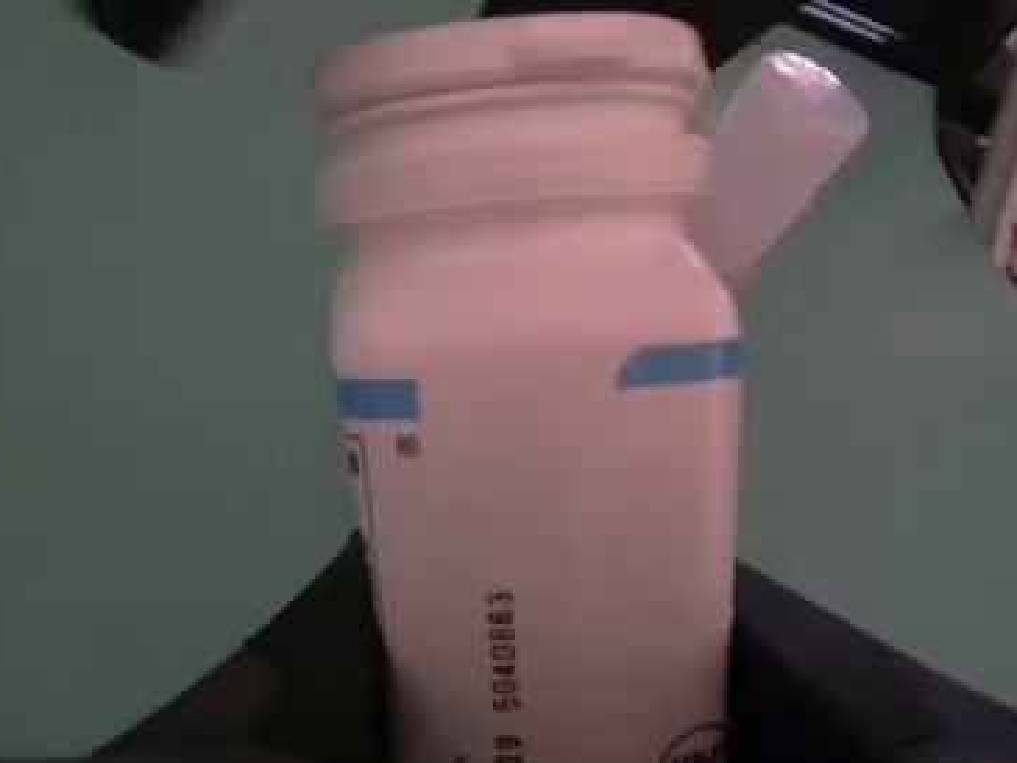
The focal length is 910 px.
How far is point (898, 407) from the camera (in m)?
0.25
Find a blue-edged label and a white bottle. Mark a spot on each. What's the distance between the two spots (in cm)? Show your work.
Blue-edged label: pixel (675, 366), depth ≈ 7.1 cm
White bottle: pixel (533, 313), depth ≈ 6.8 cm
Offset in the image plane ≈ 1.2 cm
Depth offset = 7.1 - 6.8 = 0.3 cm
Total distance = √(offset in the image plane² + depth offset²) = √(1.2² + 0.3²) = 1.2 cm
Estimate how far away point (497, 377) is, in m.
0.07
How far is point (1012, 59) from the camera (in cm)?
35.6
